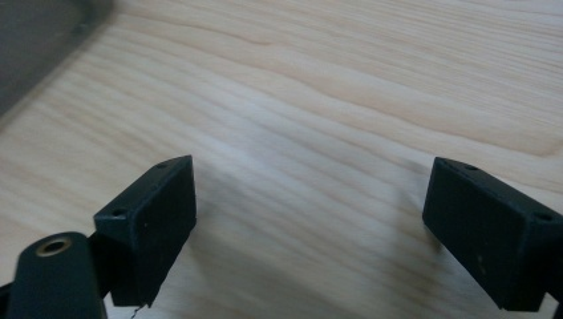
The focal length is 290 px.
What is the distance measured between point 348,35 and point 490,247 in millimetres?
116

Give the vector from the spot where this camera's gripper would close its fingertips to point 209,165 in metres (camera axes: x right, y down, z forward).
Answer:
(-0.037, -0.004, 0.000)

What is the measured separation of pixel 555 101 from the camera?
123mm

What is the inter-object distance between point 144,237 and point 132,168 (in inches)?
2.36

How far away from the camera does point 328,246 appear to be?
0.097 meters

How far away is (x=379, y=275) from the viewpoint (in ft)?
0.303

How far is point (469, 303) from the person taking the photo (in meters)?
0.088

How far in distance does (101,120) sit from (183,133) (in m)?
0.038

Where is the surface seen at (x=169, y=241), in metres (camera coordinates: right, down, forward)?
(-0.029, 0.021, 0.074)

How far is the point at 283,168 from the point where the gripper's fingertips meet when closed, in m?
0.009

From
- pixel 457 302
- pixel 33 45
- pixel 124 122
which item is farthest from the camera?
pixel 33 45

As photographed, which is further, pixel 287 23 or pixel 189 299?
pixel 287 23

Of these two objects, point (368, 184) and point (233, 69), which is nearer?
point (368, 184)

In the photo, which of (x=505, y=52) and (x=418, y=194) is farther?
(x=505, y=52)

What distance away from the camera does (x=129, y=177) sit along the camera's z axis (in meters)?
0.111

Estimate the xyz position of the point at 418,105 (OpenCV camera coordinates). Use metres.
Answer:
(0.059, -0.023, 0.124)

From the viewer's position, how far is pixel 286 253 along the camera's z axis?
9.6 centimetres

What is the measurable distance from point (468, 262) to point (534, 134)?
0.078 meters

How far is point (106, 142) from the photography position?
4.68 inches

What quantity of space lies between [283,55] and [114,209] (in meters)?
0.106

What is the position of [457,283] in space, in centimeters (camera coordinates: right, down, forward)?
(5.6, 3.9, 9.0)

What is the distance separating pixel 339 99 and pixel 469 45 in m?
0.074

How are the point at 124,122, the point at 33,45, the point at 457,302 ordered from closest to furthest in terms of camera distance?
the point at 457,302 → the point at 124,122 → the point at 33,45

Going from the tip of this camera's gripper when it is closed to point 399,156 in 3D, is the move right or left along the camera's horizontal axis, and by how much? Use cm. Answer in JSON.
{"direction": "right", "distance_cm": 3.7}

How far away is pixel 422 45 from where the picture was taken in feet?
0.460

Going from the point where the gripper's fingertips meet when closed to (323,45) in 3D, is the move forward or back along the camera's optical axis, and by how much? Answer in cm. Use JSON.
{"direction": "forward", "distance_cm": 3.0}

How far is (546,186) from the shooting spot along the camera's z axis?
105mm
